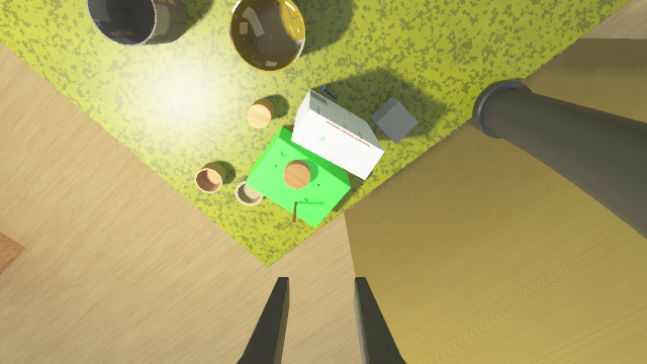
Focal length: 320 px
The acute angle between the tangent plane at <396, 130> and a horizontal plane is 0°.
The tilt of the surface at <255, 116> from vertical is 90°.
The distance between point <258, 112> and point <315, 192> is 15 centimetres.
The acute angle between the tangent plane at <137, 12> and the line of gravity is 90°.
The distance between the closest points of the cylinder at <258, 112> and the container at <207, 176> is 10 centimetres.
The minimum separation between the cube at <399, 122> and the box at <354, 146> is 1 centimetre.
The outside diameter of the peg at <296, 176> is 4 centimetres.
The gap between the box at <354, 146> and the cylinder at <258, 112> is 4 centimetres.
